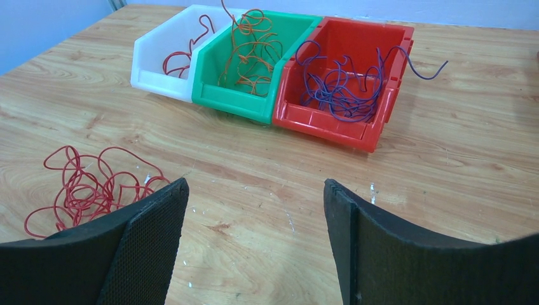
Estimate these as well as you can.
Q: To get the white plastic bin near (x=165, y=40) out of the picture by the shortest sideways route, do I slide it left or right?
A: Left
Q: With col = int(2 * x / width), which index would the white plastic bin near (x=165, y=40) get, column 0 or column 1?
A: Column 0
